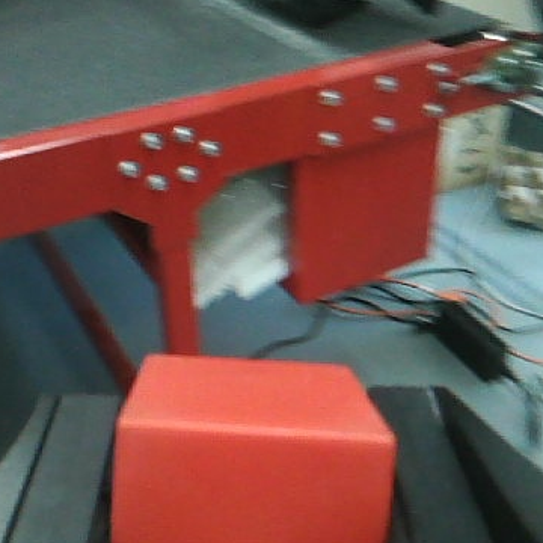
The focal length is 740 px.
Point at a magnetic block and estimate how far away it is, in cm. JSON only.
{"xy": [251, 490], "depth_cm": 9.2}
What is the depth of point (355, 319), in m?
1.714
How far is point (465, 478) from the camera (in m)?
0.094
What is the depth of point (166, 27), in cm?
103.7
